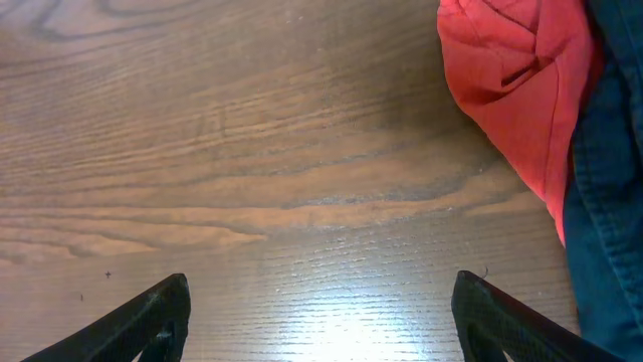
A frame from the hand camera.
[request] Shift the hand to face the red garment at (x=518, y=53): how much over and up or down?
[reply] right: 11.7 cm, then up: 5.9 cm
